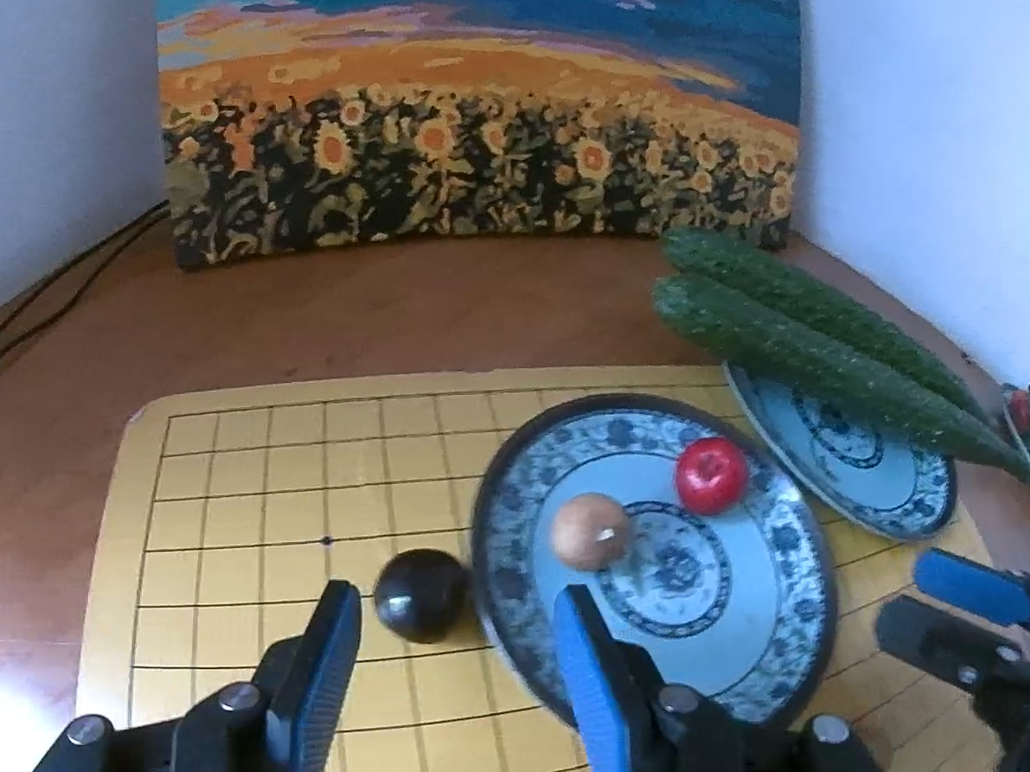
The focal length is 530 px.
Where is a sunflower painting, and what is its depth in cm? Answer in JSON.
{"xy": [476, 86], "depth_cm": 26.7}
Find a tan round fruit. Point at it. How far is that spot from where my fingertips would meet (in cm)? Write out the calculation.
Where the fingertips would meet: pixel (451, 596), depth ≈ 13.1 cm
Tan round fruit: pixel (590, 531), depth ≈ 16.0 cm
Ahead = object depth − fingertip depth = 16.0 − 13.1 = 2.9 cm
Right of the fingertips ≈ 4.3 cm
Down from the fingertips ≈ -1.2 cm
Straight-line distance = √(ahead² + right² + down²) = √(2.9² + 4.3² + (-1.2)²) = 5.3 cm
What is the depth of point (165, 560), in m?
0.169
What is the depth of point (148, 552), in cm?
17.0
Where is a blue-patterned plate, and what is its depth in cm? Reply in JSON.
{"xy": [778, 647], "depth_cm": 15.8}
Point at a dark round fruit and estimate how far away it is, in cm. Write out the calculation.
Position in the image: (423, 595)
Opposite edges: (421, 549), (421, 643)
Apparent size = 643 − 549 = 94 px
Actual size ≈ 2.8 cm
Distance from the camera = focal length × actual size ÷ apparent size = 530 × 2.8 ÷ 94 = 15.8 cm
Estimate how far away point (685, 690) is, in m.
0.077
